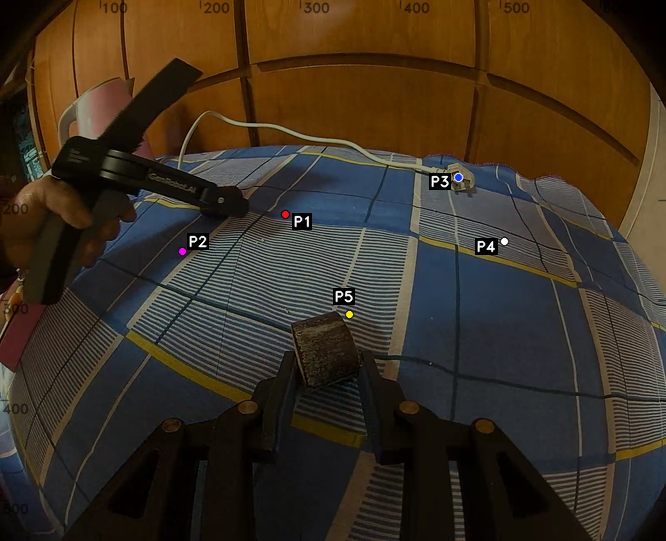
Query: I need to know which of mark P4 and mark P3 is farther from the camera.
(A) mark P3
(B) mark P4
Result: A
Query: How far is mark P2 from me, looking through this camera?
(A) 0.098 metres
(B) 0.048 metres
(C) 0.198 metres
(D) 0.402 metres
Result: C
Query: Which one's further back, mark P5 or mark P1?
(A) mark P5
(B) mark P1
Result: B
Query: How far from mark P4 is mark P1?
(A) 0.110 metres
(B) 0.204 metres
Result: B
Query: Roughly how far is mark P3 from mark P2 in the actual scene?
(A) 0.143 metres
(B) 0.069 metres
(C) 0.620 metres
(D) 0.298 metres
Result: D
